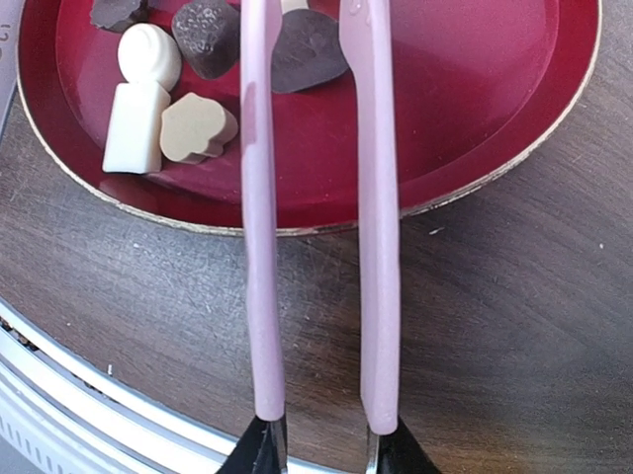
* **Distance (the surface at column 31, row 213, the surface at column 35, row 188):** 1.4 cm
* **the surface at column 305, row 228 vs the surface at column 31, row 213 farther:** the surface at column 31, row 213
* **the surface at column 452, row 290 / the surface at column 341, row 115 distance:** 8.2 cm
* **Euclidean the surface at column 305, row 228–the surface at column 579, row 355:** 14.7 cm
